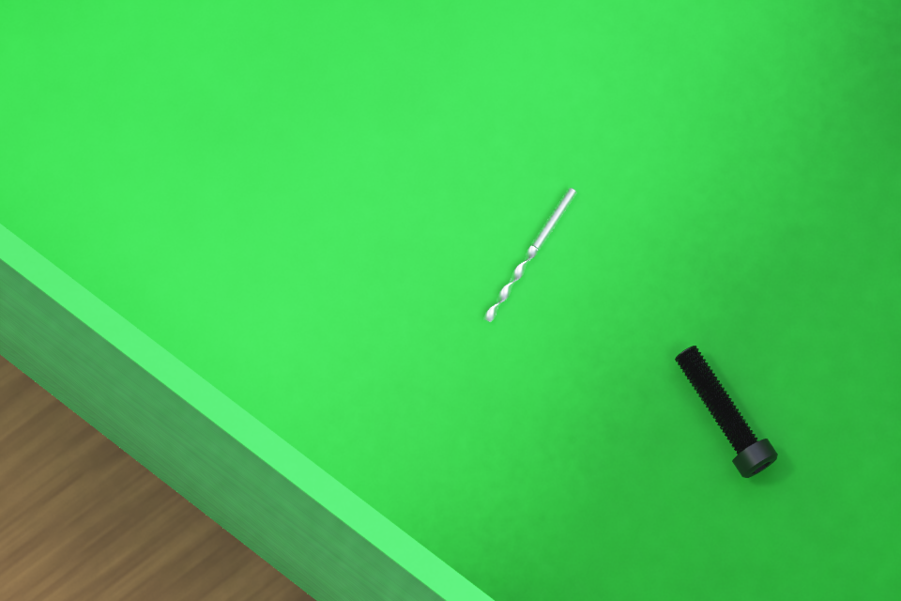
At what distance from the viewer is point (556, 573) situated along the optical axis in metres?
0.742

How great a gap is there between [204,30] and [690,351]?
0.186 m

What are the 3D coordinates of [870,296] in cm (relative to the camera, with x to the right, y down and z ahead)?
(12.7, -0.1, 76.2)

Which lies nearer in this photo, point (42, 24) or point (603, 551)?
point (603, 551)

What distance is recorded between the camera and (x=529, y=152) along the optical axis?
0.780m

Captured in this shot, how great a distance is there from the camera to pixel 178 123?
2.589 ft

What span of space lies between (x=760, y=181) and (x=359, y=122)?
125mm

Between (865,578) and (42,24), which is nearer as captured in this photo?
(865,578)

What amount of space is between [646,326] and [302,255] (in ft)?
0.352

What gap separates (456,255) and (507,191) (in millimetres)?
26

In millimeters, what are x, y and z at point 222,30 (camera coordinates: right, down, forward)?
(-72, -85, 797)

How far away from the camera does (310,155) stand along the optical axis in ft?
2.571

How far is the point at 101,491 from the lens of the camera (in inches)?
29.89

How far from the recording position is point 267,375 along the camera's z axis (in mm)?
764

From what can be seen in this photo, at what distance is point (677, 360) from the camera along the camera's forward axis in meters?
0.752

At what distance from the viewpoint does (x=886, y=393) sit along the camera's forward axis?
0.753 metres

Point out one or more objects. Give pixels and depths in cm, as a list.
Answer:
- bolt (726, 415): 74.4 cm
